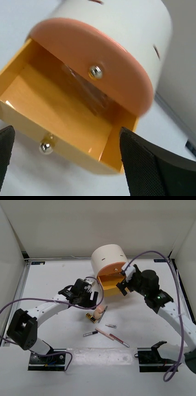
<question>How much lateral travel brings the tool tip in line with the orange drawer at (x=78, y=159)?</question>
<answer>Right by 13 mm</answer>
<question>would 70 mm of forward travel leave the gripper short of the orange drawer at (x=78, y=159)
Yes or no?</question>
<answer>No</answer>
